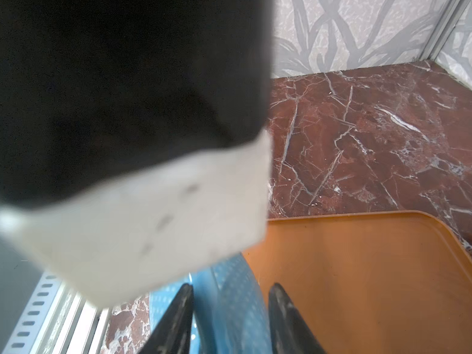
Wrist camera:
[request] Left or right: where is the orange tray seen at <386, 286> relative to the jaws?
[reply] From what I can see, right.
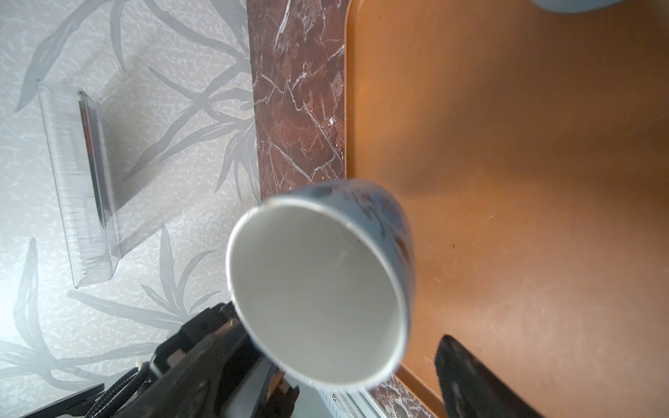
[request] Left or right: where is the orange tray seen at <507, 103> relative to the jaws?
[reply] From what I can see, right.
